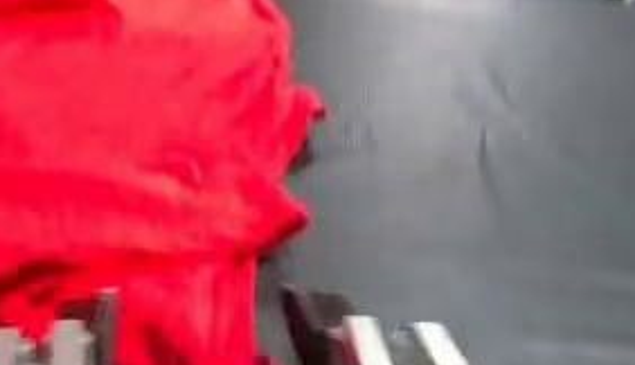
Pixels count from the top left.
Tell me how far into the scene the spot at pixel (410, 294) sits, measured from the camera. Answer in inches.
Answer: About 11.8 in
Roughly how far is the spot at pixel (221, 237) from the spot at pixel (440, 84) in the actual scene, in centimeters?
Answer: About 21.6 cm
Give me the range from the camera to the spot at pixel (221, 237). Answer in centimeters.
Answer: About 28.5 cm
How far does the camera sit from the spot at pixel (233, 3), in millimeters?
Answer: About 522 mm
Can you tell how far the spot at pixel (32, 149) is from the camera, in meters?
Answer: About 0.325 m
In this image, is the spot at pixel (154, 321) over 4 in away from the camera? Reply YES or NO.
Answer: YES
